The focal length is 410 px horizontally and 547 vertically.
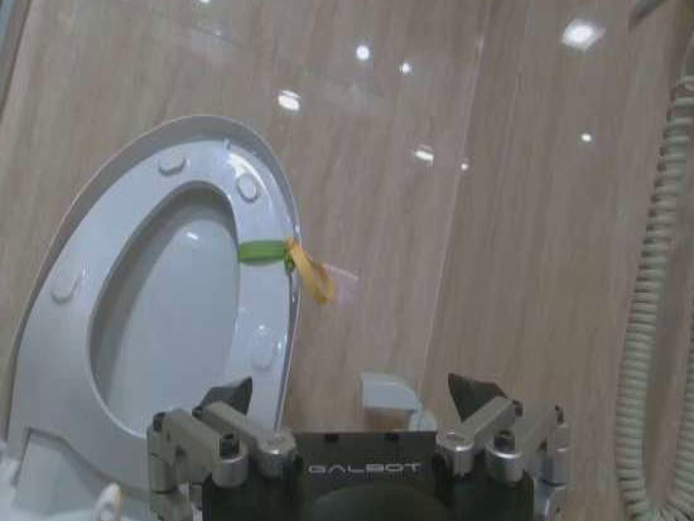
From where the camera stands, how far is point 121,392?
591 millimetres

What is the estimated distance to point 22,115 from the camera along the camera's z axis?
2.951 feet

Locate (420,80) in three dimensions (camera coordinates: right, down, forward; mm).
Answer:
(178, -327, 992)

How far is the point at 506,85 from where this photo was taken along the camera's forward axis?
2.598ft

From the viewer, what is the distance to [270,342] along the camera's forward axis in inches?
22.46

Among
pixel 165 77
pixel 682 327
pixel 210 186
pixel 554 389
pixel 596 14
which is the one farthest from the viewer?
pixel 165 77

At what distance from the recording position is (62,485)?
0.507m

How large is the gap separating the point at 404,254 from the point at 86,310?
62.5 cm

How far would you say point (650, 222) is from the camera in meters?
0.347

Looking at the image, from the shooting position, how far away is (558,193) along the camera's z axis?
1.697ft

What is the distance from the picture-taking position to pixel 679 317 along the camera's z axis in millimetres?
301

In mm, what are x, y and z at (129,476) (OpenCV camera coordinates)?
(-280, 208, 512)

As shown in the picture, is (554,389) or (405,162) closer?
(554,389)

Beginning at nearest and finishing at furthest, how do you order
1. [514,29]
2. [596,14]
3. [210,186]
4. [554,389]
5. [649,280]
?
[649,280] < [554,389] < [596,14] < [210,186] < [514,29]

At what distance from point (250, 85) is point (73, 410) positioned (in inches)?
25.77

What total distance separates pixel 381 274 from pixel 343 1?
50.8 centimetres

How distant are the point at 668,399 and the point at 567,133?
30.8 centimetres

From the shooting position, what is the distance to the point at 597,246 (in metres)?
0.417

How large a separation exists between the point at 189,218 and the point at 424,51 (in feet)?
2.121

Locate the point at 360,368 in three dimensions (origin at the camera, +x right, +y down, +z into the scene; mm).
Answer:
(29, 178, 895)

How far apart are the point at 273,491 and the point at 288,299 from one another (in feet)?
1.644

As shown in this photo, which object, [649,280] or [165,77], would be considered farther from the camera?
[165,77]

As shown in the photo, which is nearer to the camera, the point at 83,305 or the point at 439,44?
the point at 83,305
